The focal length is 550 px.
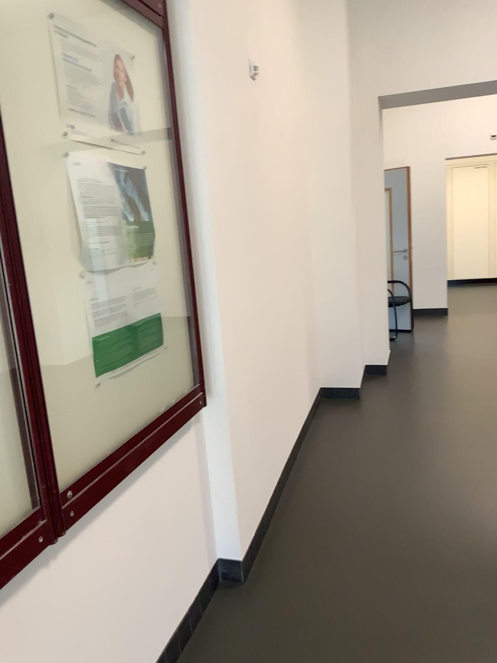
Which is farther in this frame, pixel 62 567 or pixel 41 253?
pixel 62 567

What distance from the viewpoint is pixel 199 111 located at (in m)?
2.01

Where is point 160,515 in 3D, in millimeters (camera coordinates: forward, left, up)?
(1860, 300, -626)

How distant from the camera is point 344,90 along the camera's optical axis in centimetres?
419

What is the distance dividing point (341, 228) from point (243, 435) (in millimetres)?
2419

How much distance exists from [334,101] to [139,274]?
3.02 metres

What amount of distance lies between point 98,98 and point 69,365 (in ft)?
2.40

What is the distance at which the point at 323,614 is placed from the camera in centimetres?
207

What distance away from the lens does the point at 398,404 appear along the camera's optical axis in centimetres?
429

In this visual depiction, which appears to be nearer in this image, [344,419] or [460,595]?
[460,595]

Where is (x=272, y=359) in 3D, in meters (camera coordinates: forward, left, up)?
(2.98, -0.12, -0.16)

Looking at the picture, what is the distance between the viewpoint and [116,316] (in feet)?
5.14

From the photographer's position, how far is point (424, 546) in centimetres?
243

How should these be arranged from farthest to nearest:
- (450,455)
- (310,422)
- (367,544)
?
(310,422) → (450,455) → (367,544)

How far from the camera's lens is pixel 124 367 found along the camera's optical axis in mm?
1609

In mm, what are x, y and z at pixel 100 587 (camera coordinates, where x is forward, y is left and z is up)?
(1509, 406, -706)

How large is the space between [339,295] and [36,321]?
3.39 metres

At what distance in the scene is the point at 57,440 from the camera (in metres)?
1.31

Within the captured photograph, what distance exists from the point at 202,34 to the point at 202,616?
2190 millimetres

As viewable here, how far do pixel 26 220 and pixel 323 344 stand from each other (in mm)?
3394

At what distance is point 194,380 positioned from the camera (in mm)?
2086

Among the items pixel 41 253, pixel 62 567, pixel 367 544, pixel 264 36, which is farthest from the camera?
pixel 264 36

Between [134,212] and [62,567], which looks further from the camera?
[134,212]
